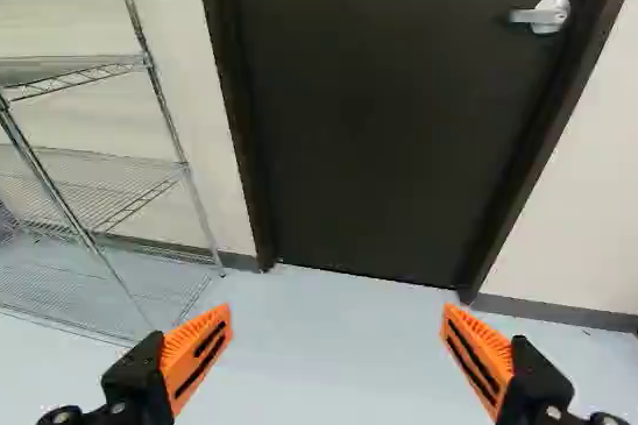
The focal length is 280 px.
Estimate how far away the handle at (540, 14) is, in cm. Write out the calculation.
Real size ≈ 7.5 cm
Edges: (536, 4), (548, 33)
Apparent size = √((548 - 536)² + (33 - 4)²) = 31 px
Depth = focal length × real size / apparent size = 280 × 7.5 / 31 = 67.7 cm
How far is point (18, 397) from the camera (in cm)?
91.7
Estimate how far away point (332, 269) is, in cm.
137.7
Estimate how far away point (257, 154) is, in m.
1.050
